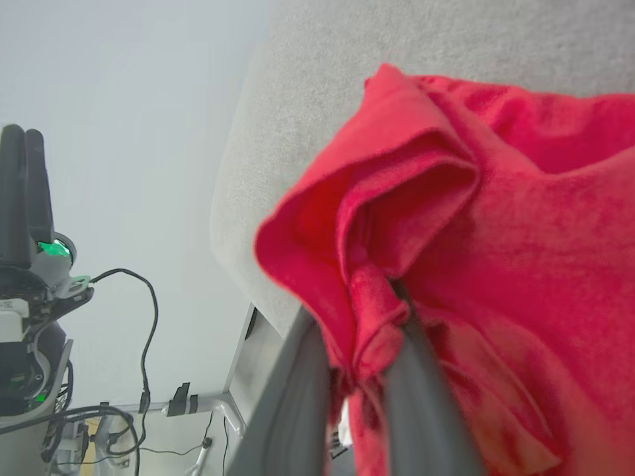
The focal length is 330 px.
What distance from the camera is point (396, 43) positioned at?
7.68 inches

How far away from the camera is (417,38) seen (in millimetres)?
180

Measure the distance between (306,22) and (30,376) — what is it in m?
0.380

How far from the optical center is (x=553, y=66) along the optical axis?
11.3cm

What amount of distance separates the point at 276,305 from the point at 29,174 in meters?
0.190

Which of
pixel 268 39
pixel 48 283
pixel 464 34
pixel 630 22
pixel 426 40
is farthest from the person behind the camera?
pixel 268 39

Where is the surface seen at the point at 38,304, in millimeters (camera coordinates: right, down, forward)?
(-176, 42, 217)

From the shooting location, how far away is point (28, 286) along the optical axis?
0.705ft

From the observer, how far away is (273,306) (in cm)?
28.8

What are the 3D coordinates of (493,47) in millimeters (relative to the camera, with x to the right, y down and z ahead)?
(80, -87, 137)

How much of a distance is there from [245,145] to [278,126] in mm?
89

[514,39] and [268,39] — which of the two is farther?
[268,39]

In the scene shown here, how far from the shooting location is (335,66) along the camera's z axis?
254 millimetres

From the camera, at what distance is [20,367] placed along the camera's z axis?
0.237 metres

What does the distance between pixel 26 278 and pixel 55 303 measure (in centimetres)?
3.3

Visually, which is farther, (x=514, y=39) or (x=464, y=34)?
(x=464, y=34)

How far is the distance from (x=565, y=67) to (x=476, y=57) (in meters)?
0.044

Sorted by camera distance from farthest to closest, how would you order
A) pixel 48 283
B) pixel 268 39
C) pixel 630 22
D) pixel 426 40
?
pixel 268 39 → pixel 48 283 → pixel 426 40 → pixel 630 22

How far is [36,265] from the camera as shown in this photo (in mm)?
223

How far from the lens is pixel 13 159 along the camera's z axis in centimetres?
21.0

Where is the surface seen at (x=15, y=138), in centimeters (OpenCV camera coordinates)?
(-19.4, -6.4, 21.9)

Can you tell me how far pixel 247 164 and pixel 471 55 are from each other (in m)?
0.281
